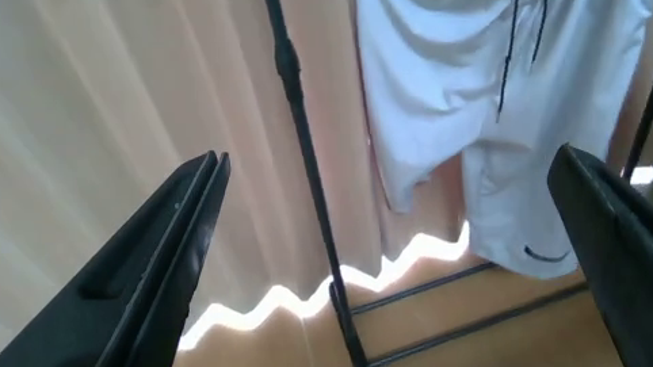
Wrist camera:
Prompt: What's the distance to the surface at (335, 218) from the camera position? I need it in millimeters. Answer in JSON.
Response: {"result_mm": 1178}

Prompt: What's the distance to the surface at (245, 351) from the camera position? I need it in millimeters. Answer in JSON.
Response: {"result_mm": 1237}

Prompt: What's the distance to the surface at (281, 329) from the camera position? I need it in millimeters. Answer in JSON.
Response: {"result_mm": 1265}

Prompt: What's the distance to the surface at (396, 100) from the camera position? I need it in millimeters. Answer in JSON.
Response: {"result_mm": 843}

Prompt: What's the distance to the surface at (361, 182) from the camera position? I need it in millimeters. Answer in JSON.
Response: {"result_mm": 1059}

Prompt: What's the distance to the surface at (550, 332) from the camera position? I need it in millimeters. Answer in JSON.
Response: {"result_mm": 1101}

